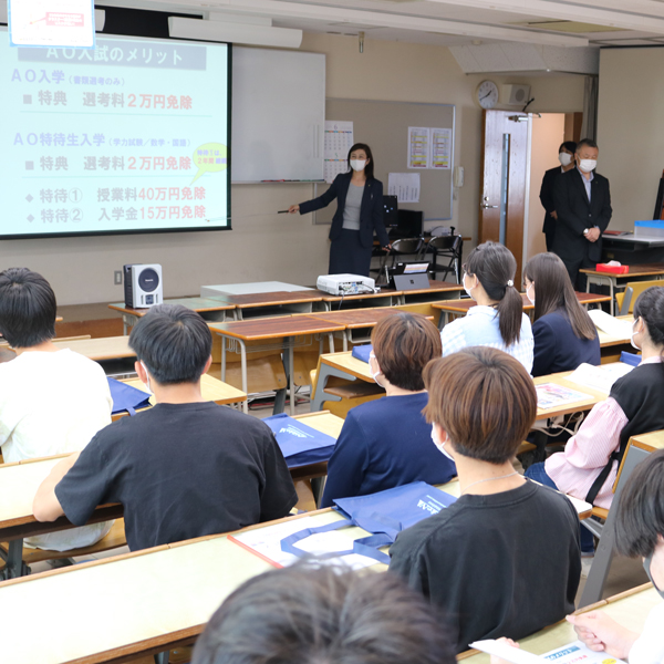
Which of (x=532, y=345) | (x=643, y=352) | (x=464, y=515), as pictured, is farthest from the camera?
(x=532, y=345)

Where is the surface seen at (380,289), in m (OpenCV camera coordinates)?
(0.36, -0.31, 5.72)

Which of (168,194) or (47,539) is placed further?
(168,194)

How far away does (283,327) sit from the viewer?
4.50 metres

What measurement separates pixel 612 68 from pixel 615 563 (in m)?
7.39

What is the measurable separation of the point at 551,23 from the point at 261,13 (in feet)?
9.55

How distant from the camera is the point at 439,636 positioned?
458mm

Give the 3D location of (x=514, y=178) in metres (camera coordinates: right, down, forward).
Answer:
(2.34, -1.97, 9.95)

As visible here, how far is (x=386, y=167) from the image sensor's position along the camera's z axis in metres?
8.87

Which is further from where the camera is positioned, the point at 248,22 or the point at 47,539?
the point at 248,22

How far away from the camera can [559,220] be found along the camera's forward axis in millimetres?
7348

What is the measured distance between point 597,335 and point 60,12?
312 cm

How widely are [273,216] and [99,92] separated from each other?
222 cm

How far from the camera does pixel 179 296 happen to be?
7719 mm

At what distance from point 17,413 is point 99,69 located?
5154 millimetres

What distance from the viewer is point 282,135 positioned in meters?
7.95

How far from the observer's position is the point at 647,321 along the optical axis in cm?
259

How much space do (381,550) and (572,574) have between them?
0.44m

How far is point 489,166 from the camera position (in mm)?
9695

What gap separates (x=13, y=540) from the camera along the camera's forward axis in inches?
79.8

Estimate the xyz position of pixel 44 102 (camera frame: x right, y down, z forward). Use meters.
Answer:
(-2.39, -1.91, 6.44)

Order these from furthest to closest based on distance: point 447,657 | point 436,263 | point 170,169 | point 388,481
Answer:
1. point 436,263
2. point 170,169
3. point 388,481
4. point 447,657
